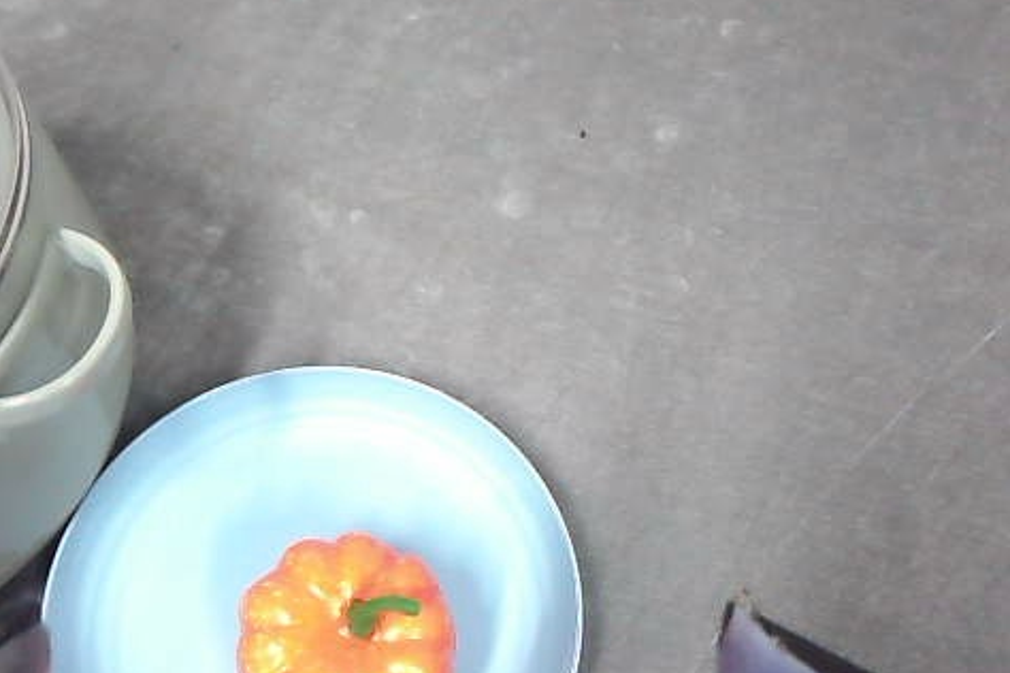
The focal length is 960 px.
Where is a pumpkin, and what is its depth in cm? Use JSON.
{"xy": [346, 648], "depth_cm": 31.5}
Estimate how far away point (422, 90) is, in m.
0.500
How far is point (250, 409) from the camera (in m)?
0.402
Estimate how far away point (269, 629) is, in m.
0.318
